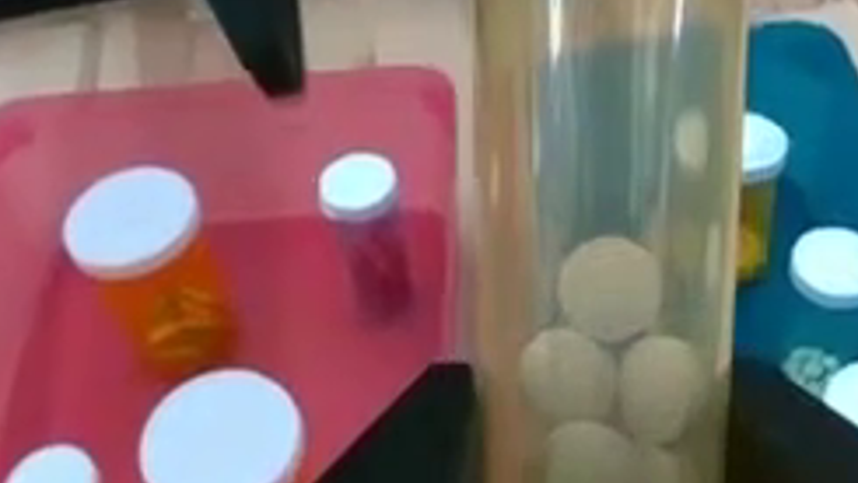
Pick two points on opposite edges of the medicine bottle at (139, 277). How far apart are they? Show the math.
True span: about 3.8 cm
Edges: (102, 290), (208, 254)
Span in the image = sqrt((208 - 102)^2 + (290 - 254)^2) = 112 px
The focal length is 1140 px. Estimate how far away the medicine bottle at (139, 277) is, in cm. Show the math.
Depth = focal length * true span / span in the image = 1140 * 3.8 / 112 = 38.7 cm
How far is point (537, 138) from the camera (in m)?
0.096
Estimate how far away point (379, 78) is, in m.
0.463
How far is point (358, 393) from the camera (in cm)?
40.8
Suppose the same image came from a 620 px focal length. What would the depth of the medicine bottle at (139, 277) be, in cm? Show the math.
Depth = focal length * true span / span in the image = 620 * 3.8 / 112 = 21.0 cm
